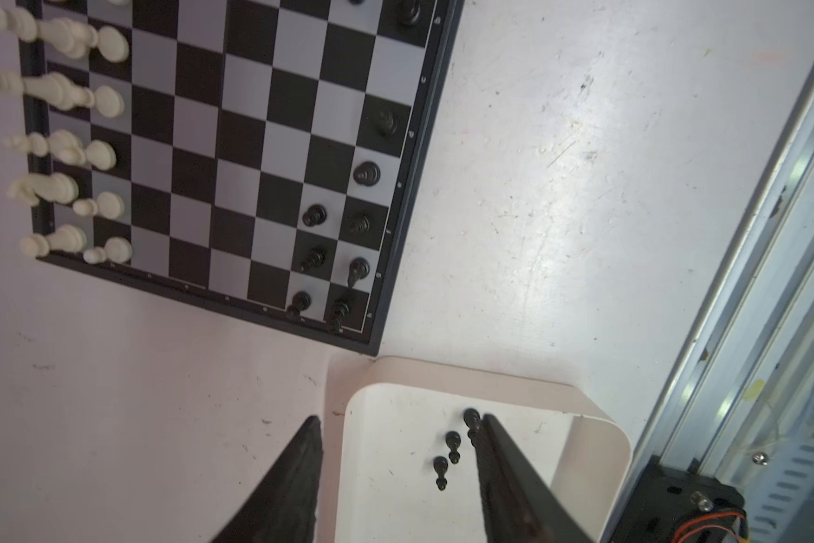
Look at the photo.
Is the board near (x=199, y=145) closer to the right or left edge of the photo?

left

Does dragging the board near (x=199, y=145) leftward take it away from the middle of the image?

yes

